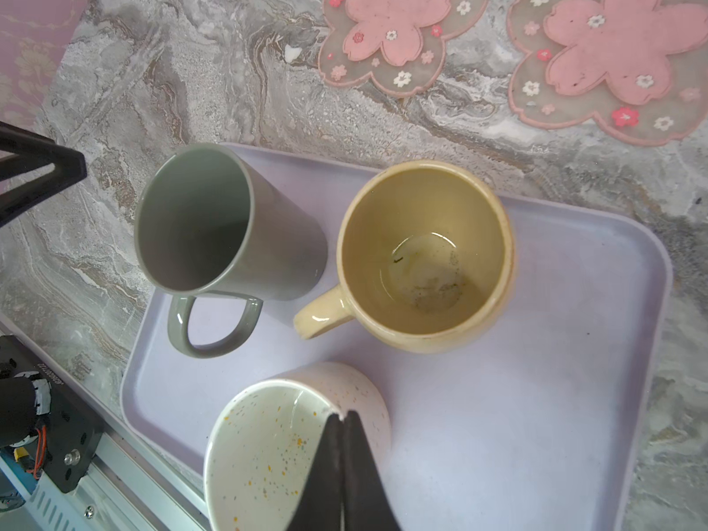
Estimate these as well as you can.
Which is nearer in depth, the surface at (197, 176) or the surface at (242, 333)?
the surface at (197, 176)

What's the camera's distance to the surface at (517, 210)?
222 mm

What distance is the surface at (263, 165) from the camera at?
288 mm

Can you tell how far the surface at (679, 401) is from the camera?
189 mm

